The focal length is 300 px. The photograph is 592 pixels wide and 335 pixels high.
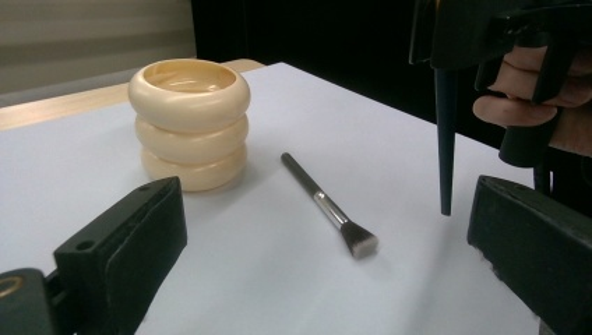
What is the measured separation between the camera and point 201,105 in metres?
0.236

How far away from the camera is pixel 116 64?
142.2 cm

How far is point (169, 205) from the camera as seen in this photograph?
8.0cm

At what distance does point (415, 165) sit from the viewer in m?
0.383

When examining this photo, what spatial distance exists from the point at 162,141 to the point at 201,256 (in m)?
0.100

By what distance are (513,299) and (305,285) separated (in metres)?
0.170

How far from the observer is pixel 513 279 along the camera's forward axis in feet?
0.250

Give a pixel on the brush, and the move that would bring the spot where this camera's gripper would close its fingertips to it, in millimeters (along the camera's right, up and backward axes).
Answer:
(328,205), offset (21, -30, -173)

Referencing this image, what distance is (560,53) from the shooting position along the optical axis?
0.410ft

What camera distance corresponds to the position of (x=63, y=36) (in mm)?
1231

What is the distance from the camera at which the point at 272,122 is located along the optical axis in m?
0.422

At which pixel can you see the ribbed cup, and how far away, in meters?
(189, 120), 0.239 meters

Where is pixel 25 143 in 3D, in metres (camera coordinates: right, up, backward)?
(-0.278, 0.025, -0.310)

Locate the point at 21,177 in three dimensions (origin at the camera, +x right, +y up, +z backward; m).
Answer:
(-0.246, -0.010, -0.270)

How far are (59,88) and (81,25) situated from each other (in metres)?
0.286

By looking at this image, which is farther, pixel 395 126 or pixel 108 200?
pixel 395 126

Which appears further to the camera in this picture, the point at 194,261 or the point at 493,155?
the point at 493,155

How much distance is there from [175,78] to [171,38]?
1497 mm

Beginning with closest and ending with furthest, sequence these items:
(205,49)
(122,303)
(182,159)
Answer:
1. (122,303)
2. (182,159)
3. (205,49)
